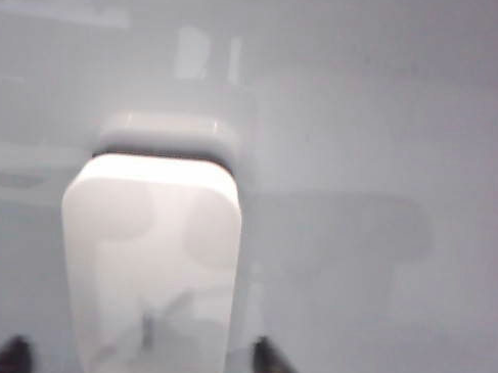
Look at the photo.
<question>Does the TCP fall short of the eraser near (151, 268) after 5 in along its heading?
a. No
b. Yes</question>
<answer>a</answer>
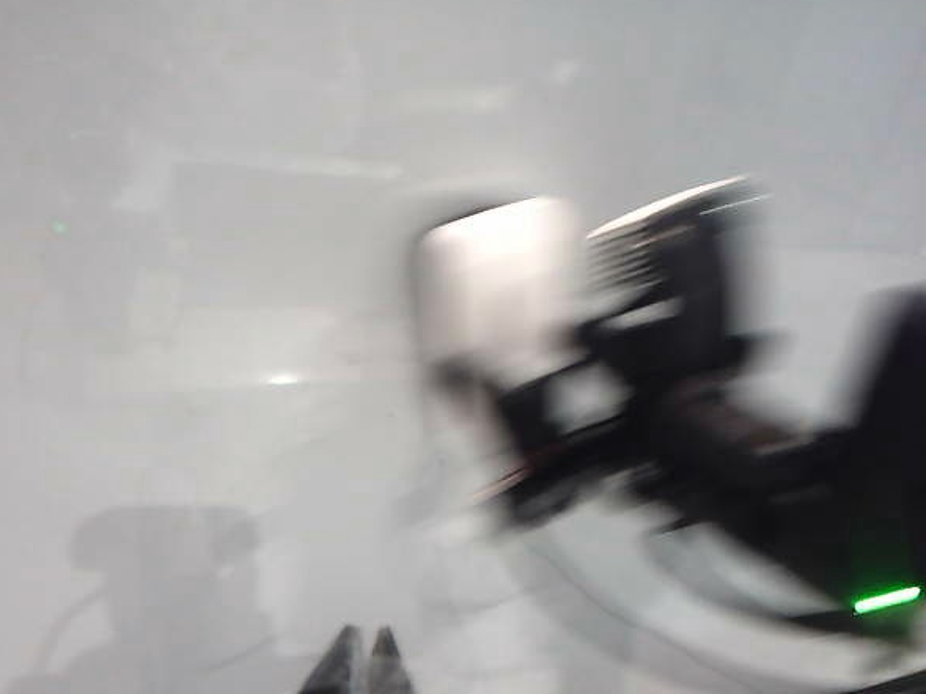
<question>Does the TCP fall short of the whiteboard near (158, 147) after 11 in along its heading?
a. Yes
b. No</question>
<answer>a</answer>
